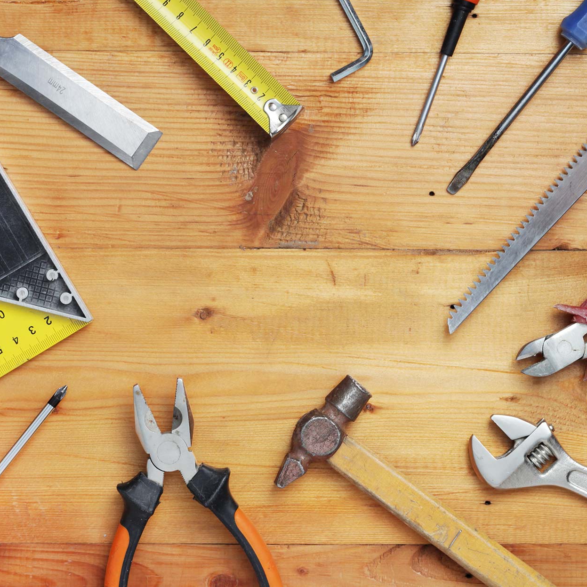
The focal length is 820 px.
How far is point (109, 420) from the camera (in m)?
0.44
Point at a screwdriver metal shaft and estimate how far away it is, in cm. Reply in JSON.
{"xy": [508, 120], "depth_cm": 43.2}
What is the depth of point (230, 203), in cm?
44.0
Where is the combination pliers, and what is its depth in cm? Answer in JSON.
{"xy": [196, 481], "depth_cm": 41.6}
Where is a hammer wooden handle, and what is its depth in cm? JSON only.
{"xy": [433, 519], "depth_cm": 42.1}
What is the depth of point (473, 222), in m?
0.44
